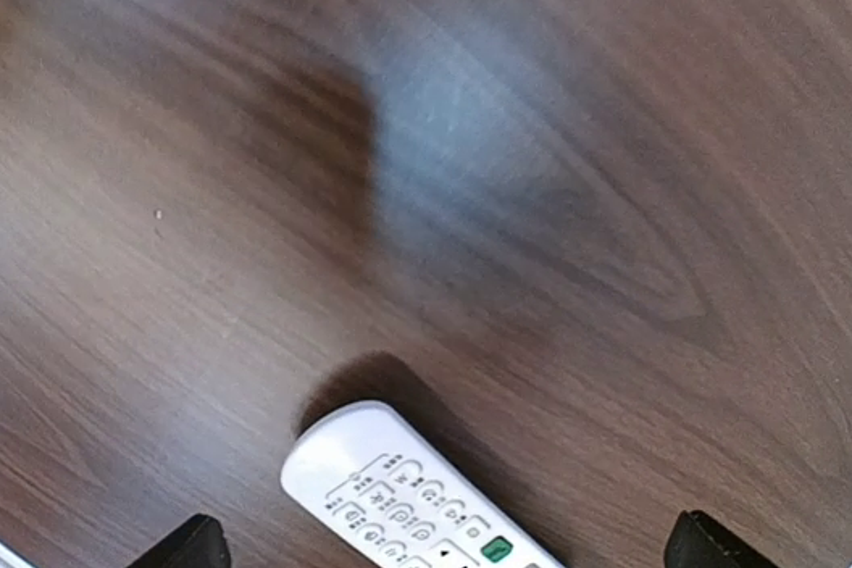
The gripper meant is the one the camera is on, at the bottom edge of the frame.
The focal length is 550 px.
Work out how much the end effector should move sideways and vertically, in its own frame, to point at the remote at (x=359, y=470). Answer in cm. 3cm left, 4cm down.
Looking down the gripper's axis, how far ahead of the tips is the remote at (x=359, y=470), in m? Approximately 0.06m.
